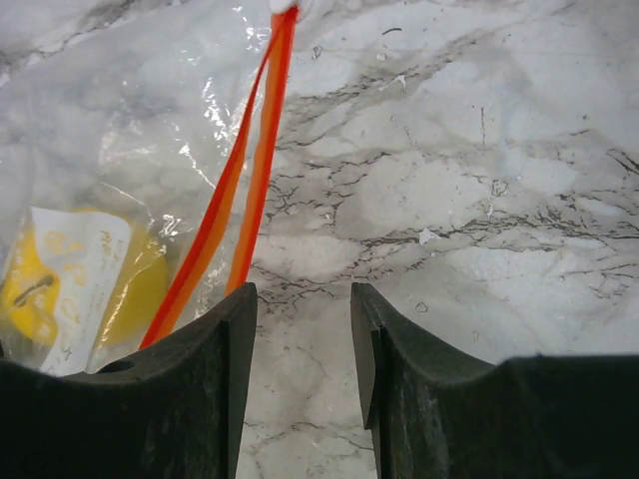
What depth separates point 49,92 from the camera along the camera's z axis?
32.1 centimetres

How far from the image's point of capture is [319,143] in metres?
0.234

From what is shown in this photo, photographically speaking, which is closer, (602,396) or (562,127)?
(602,396)

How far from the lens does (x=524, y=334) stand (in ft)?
0.609

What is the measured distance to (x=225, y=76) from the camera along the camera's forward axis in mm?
263

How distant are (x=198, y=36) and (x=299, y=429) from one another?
267 mm

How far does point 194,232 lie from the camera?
0.838 ft

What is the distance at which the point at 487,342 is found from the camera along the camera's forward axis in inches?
7.50

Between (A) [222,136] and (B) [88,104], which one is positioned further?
(B) [88,104]

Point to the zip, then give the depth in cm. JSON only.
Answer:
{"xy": [259, 161], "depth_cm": 24.6}

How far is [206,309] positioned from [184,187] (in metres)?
0.083

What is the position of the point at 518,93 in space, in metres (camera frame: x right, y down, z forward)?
(0.101, -0.076, 0.200)

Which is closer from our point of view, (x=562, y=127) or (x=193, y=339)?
(x=193, y=339)

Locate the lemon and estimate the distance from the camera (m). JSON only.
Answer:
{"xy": [141, 289], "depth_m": 0.263}

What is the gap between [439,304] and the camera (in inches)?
7.88

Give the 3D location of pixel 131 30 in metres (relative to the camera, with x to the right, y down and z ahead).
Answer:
(-0.146, -0.162, 0.298)

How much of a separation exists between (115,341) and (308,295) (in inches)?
5.66

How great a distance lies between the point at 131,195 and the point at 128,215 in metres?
0.014

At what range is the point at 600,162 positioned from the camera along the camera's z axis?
184mm
